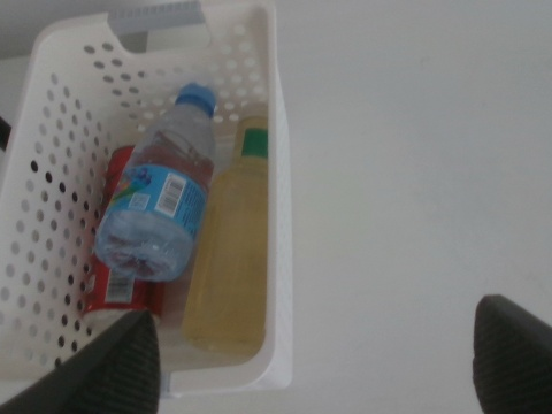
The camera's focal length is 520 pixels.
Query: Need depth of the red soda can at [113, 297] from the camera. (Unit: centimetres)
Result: 39.4cm
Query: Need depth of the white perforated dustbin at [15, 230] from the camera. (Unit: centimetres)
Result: 34.9cm
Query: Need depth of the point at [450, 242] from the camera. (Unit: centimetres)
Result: 41.4cm
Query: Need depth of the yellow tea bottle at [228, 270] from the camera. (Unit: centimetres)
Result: 38.5cm
